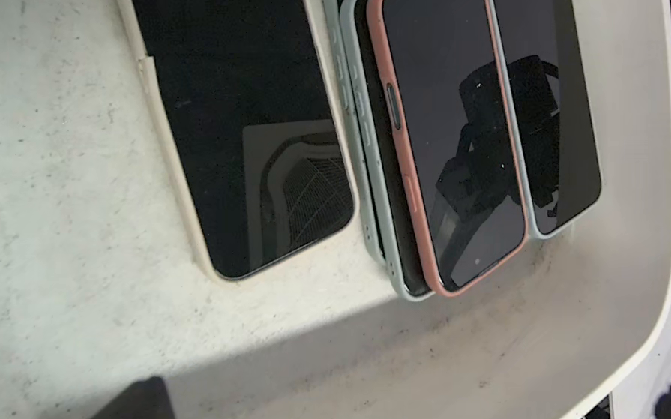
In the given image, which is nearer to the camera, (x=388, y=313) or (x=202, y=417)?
(x=202, y=417)

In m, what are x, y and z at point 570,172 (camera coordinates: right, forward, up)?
(0.152, 0.307, 0.022)

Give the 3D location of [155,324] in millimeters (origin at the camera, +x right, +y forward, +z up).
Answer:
(-69, 228, -41)

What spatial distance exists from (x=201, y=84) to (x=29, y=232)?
0.076 metres

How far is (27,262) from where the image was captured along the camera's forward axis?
20.5 cm

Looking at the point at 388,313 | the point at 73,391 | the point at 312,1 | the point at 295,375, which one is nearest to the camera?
the point at 73,391

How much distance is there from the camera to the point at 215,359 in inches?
9.51

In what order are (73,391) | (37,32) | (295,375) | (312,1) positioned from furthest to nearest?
(295,375) → (312,1) → (73,391) → (37,32)

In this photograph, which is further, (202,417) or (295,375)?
(295,375)

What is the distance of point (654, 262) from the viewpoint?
0.297 meters

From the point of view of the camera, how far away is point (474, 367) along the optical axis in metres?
0.284

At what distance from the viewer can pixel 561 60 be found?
29.5 cm

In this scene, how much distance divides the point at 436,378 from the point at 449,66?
0.155m

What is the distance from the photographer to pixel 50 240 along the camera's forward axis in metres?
0.207

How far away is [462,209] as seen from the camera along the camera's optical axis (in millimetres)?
265

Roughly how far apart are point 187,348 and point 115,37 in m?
0.122

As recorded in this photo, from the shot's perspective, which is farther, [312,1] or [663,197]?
[663,197]

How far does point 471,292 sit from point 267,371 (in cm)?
13.1

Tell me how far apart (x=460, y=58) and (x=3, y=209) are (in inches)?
7.93

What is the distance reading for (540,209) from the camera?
0.968 feet

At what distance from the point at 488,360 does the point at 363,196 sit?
11.4 cm

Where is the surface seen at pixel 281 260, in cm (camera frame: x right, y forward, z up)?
(-2.2, 23.7, -1.9)

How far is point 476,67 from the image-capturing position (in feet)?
0.858
